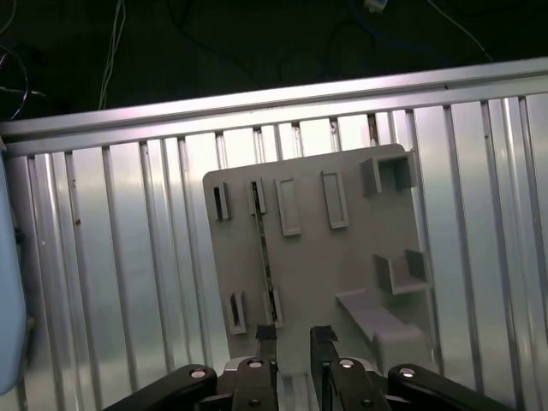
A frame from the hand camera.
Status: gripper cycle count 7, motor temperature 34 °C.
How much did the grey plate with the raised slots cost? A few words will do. Can't tell from a photo.
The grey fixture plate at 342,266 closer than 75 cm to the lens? Yes.
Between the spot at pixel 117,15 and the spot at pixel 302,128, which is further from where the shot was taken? spot at pixel 117,15
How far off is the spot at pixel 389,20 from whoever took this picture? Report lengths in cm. 117.3
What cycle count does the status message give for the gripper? The status message gives a gripper cycle count of 7.
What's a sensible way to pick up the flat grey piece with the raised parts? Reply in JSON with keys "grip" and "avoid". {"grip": "Hold it by the flat outer edges and keep it level while lifting", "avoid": "Pulling on the raised slots or brackets, which might snap"}
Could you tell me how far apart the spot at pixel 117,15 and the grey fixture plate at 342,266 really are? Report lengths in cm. 127.6
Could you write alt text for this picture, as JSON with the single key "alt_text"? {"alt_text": "A grey plate with raised slots and brackets lies on a ridged metal surface, with black gripper fingers at the bottom edge and loose cables in the dark background."}
